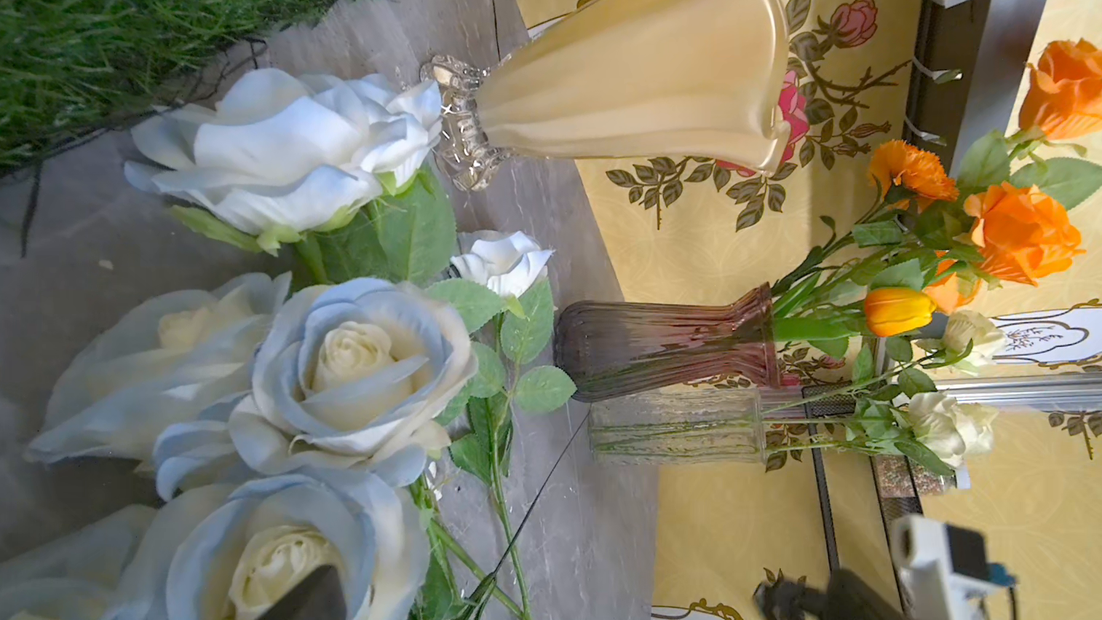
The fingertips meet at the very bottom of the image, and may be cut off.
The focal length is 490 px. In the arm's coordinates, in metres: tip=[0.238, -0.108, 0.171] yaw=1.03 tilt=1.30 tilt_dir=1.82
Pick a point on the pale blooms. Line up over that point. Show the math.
Pale blooms: at (295, 561)
Where the gripper would land: (186, 558)
Error right in the image ≈ 0.015 m
Error up in the image ≈ -0.002 m
Image right, in the arm's axes = (cos(yaw), sin(yaw)) = (cos(1.03), sin(1.03)) = (0.515, 0.857)
Image up, in the arm's axes = (-sin(yaw), cos(yaw)) = (-0.857, 0.515)
Move = error right · image right + error up · image up = 0.015 · (0.515, 0.857) + (-0.002) · (-0.857, 0.515) = (0.009, 0.012) m
New position = tip + move = (0.238, -0.108) + (0.009, 0.012) = (0.247, -0.096) m
Length of the move = √(0.009² + 0.012²) = 0.015 m
Lined up before moving (within 0.02 m)? 0.015 < 0.02, so yes
